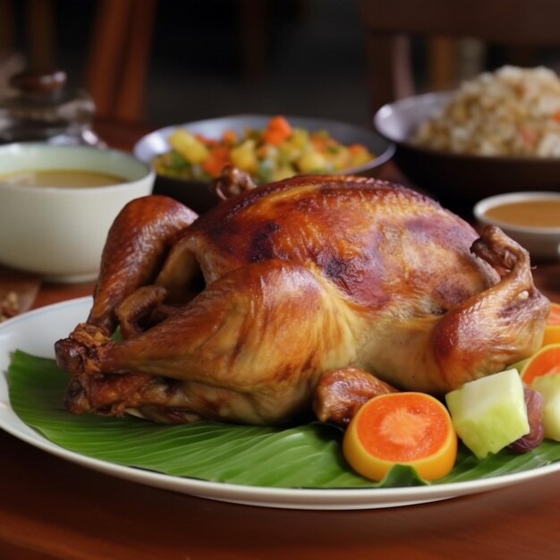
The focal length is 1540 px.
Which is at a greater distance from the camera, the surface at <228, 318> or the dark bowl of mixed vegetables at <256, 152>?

dark bowl of mixed vegetables at <256, 152>

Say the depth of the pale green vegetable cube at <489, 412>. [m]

0.893

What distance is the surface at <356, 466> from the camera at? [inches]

34.9

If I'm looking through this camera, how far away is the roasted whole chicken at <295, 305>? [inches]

35.4

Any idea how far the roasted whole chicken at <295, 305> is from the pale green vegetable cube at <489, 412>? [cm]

12.9

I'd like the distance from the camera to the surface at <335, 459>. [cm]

89.7

